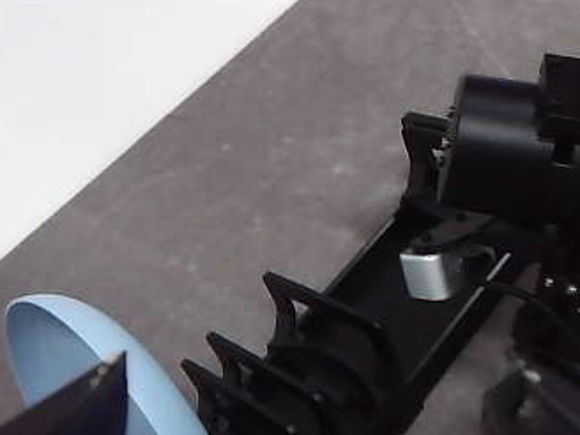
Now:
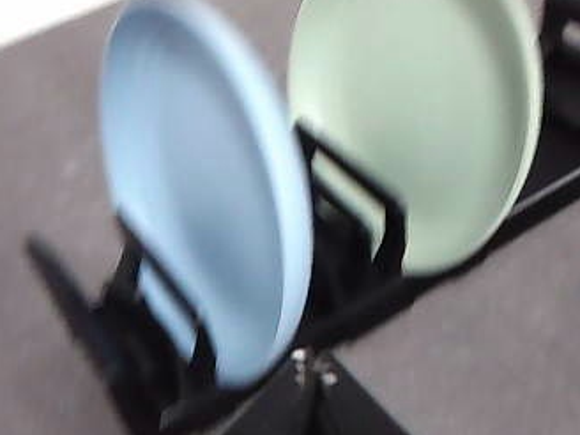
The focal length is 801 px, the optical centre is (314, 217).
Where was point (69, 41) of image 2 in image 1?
out of view
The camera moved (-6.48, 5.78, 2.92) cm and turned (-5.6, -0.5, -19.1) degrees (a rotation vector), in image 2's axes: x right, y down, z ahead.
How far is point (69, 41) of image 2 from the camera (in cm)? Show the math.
Match in image 1: out of view, so can't triangulate
Depth ≈ 75.5 cm
